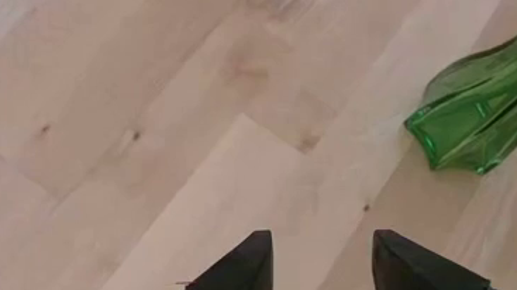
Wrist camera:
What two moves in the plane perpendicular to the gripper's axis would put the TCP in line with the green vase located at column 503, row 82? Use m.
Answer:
Right 0.096 metres, then up 0.025 metres
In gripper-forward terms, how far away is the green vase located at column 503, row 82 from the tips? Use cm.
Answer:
12.5 centimetres
